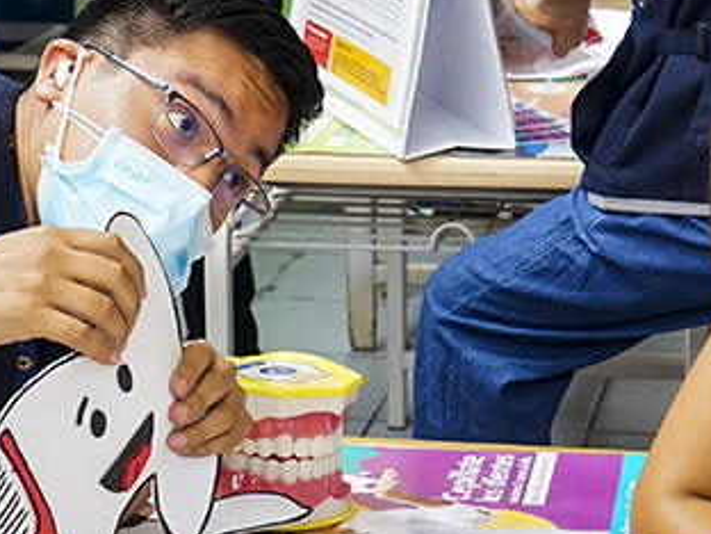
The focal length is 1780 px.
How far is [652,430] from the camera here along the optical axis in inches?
157

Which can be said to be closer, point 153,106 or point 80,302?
point 80,302

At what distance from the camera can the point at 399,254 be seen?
12.4 feet

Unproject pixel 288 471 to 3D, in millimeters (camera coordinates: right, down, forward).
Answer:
(-67, 203, 1769)

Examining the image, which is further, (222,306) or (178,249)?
(222,306)

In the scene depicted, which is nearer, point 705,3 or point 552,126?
point 705,3

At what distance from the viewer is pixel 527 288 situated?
2.53 m

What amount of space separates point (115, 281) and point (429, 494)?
60cm

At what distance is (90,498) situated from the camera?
1.40m

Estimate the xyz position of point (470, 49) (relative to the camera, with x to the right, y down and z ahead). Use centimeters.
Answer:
(18, -33, 275)

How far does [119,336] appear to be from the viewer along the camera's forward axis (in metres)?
1.40

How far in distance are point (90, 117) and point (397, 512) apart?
51cm

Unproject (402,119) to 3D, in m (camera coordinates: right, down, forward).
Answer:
(0.07, -0.23, 2.76)

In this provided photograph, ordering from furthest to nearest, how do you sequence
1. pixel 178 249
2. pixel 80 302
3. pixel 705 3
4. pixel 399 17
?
pixel 399 17 → pixel 705 3 → pixel 178 249 → pixel 80 302

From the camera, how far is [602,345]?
258cm

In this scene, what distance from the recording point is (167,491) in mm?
1574

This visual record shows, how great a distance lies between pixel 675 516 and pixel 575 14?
52.2 inches

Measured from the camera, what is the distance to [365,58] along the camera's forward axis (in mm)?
2872

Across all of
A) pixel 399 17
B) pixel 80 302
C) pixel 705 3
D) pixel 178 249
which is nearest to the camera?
pixel 80 302

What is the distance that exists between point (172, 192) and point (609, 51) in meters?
1.90

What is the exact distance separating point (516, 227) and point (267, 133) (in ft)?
3.02

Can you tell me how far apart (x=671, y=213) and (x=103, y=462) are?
1.22 meters

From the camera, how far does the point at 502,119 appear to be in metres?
2.77
